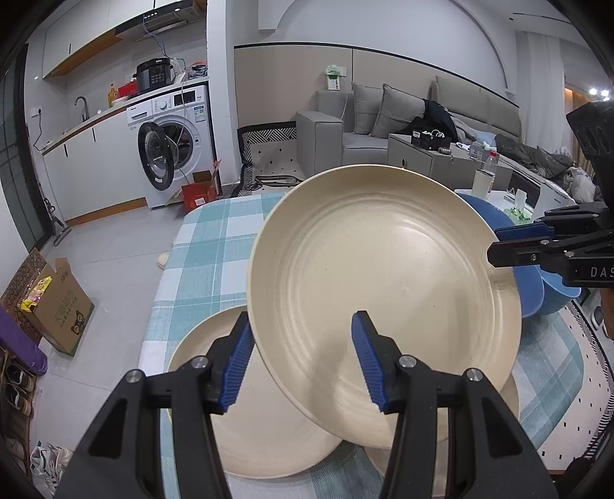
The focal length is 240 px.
Find the washing machine and give the pixel. Answer in JSON.
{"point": [172, 150]}
Give a pixel on the grey sofa, and its distance along the optical axis in cm. Answer in JSON.
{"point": [365, 127], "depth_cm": 169.6}
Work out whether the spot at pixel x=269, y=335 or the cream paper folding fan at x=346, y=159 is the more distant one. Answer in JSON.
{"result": null}
